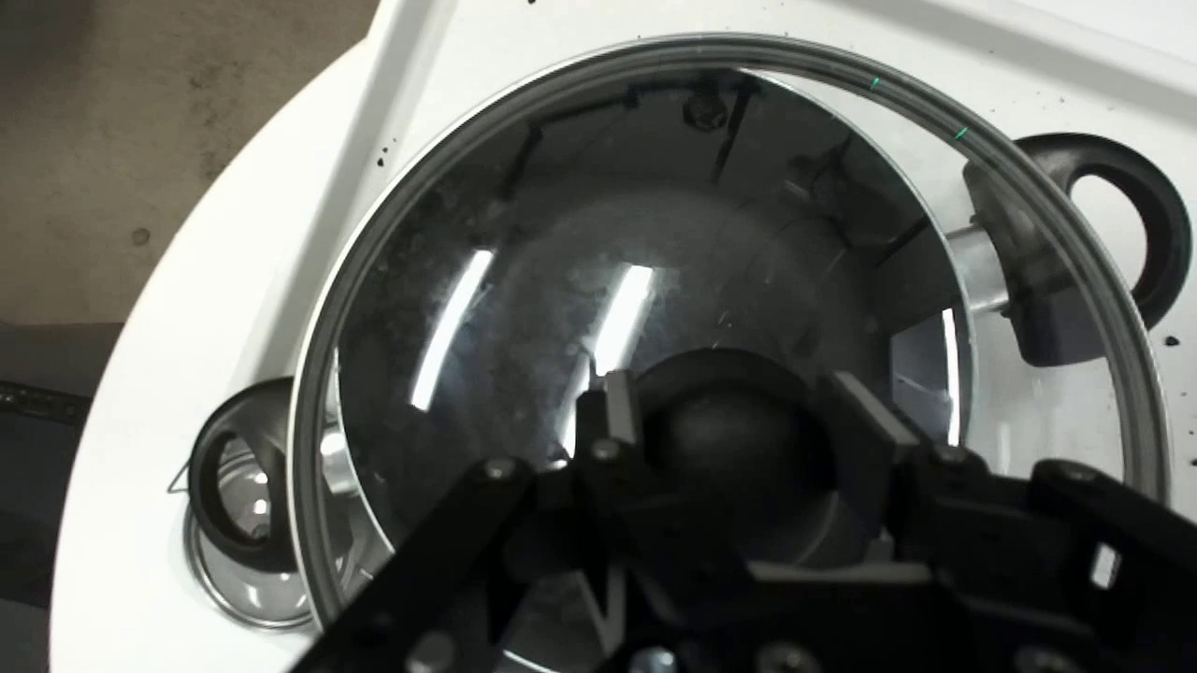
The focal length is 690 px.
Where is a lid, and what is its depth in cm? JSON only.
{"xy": [721, 194], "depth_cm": 21.8}
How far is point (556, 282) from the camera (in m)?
0.217
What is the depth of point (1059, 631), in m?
0.078
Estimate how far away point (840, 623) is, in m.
0.089
